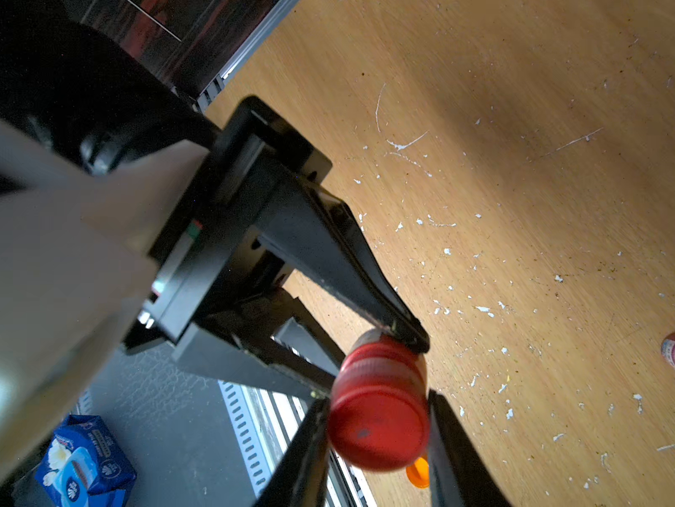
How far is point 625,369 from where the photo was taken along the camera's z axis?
0.237 metres

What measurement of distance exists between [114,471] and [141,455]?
39 mm

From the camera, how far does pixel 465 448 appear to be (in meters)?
0.067

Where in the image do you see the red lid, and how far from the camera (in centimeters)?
(377, 421), 8.2 centimeters

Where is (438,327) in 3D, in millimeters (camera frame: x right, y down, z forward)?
(122, 81, 324)

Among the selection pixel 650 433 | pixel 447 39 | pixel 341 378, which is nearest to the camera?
pixel 341 378

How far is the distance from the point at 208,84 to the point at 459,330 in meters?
0.670

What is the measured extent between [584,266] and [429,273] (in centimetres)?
15.5

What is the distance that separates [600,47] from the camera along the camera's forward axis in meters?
0.263

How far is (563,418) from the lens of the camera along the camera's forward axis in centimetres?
25.8

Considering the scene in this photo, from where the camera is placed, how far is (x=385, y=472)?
8.4cm

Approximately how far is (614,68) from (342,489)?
1.798 ft

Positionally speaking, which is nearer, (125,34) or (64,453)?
(125,34)

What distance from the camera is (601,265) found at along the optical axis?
0.822 feet

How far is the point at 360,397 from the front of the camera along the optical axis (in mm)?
82

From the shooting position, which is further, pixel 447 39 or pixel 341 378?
pixel 447 39

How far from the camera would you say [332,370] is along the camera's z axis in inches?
5.17

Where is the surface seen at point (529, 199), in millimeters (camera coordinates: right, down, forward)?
(210, -55, 286)
